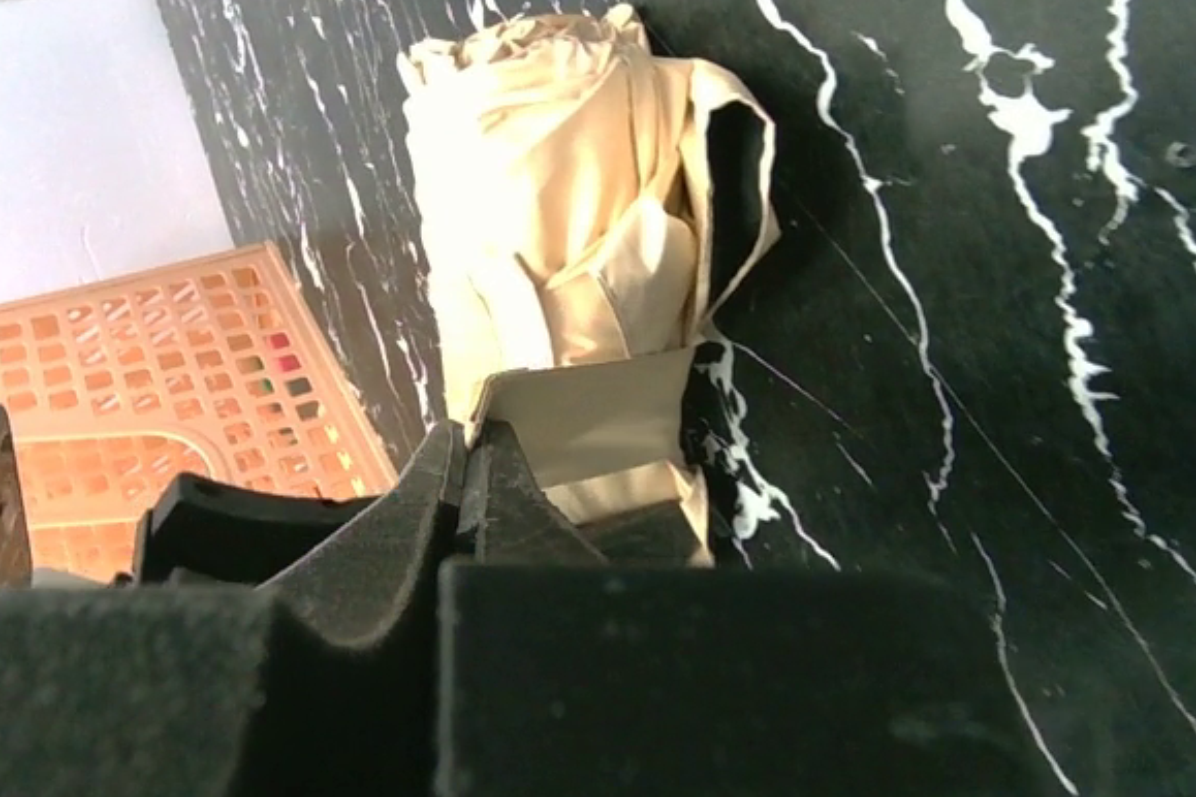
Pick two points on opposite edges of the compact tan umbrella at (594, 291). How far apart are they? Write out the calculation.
Actual size: about 6.5 cm
Opposite edges: (434, 309), (744, 275)
Size in the image = sqrt((744 - 434)^2 + (309 - 275)^2) = 312 px
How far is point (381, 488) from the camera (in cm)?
48.3
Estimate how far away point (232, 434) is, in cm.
50.2
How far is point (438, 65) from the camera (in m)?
0.176
